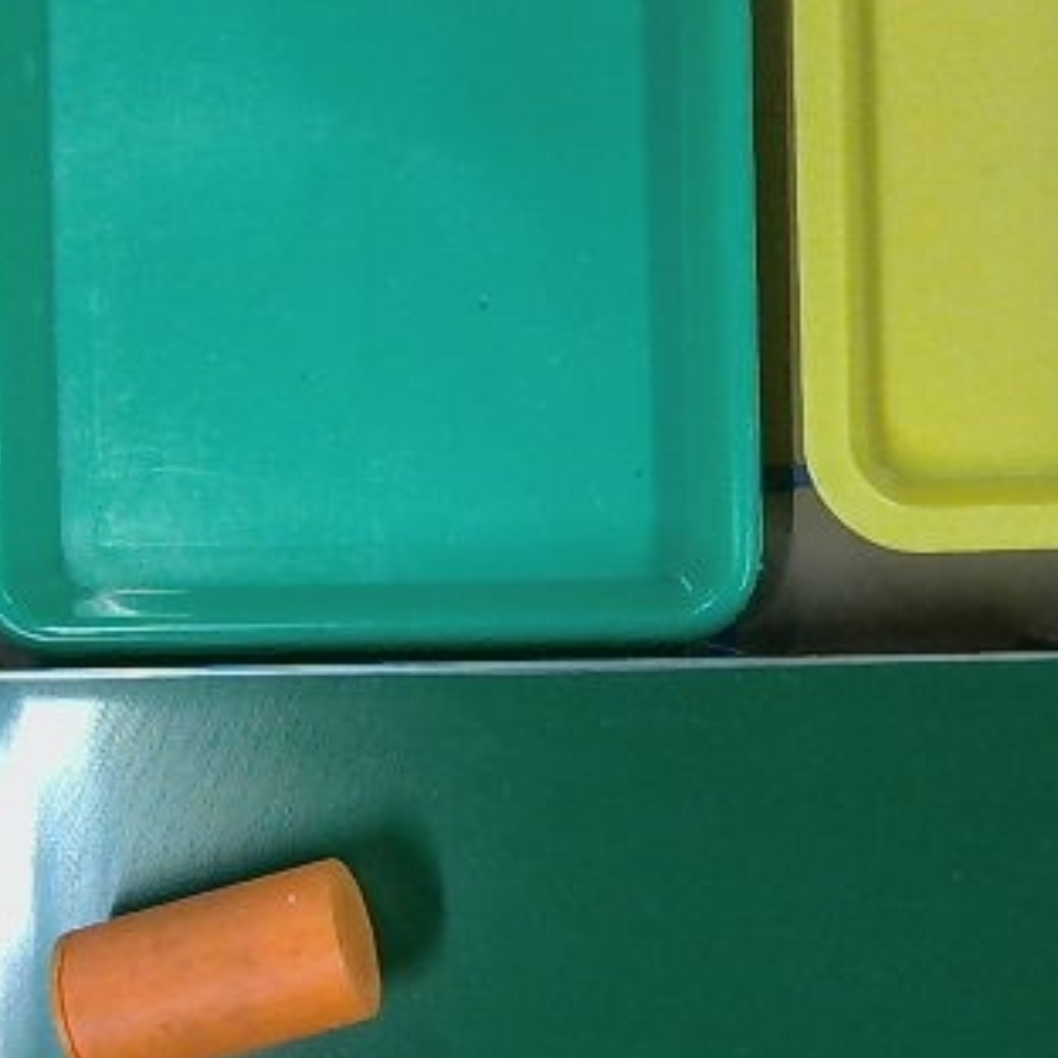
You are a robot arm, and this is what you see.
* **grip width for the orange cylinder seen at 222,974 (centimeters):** 5
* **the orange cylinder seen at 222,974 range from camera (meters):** 0.44
